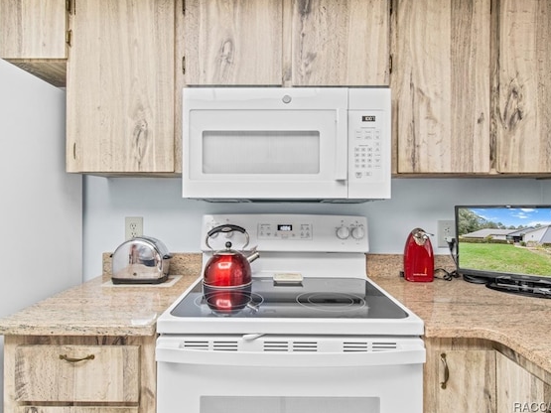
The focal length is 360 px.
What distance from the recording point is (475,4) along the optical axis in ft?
4.47

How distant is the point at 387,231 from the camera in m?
1.71

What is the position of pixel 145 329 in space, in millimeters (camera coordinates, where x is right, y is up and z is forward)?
(-360, -339, 988)

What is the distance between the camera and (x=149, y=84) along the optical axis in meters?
1.34

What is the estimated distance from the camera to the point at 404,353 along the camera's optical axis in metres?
0.98

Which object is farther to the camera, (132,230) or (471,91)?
(132,230)

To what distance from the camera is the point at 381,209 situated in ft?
5.60

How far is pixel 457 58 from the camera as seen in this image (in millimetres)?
1356

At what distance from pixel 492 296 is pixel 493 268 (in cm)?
21

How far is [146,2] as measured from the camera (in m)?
1.34

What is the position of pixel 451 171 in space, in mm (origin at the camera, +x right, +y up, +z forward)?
(652, 131, 1351)

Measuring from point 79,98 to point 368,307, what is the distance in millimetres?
1273

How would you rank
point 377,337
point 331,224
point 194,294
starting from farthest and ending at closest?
point 331,224, point 194,294, point 377,337

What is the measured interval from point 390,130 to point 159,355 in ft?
3.41

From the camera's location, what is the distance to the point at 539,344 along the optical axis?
87 centimetres

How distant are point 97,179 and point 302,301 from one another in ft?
3.69

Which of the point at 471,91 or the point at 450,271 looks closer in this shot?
the point at 471,91

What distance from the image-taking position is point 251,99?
127 cm

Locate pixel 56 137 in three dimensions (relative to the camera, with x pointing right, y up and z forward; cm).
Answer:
(-87, 27, 142)

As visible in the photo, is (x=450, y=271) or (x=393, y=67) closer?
(x=393, y=67)

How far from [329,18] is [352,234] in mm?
875

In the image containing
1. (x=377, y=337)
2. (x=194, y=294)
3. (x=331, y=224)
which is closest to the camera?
(x=377, y=337)

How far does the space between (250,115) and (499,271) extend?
3.84 feet
